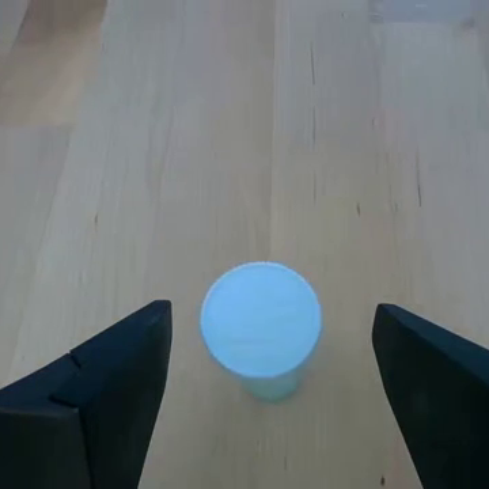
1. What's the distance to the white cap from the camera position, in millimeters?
94 mm
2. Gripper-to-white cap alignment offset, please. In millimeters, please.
Left by 5 mm and up by 11 mm
